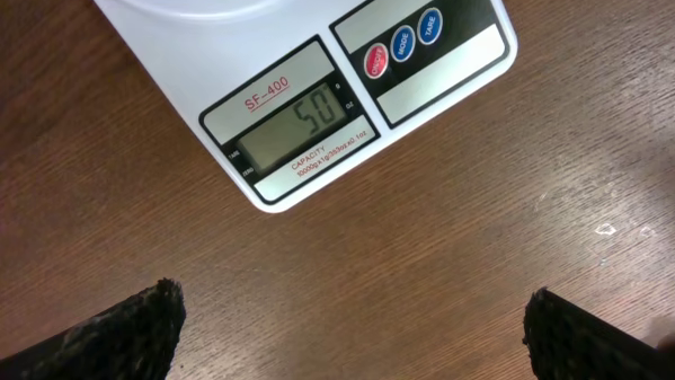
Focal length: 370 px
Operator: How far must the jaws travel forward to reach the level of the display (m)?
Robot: about 0.099m
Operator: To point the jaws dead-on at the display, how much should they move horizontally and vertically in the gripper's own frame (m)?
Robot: 0.022m left, then 0.022m up
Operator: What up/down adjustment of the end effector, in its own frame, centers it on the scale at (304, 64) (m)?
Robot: 0.045m up
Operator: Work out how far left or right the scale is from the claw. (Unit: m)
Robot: 0.025m left
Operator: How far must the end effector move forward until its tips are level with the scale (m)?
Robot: about 0.101m
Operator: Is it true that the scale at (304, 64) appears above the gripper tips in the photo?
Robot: yes
